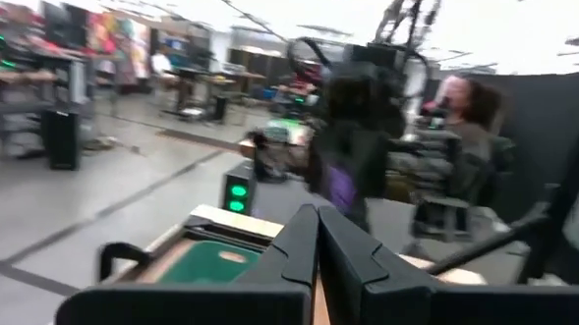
### Camera distance of the spot at [67, 120], in m? Just the number.
3.08

### How far does the spot at [516, 66] lie from the point of view of this shot, in m? Just the number.
4.15

### Depth of the spot at [371, 135] from the viewer, in m? Just the number.
0.28

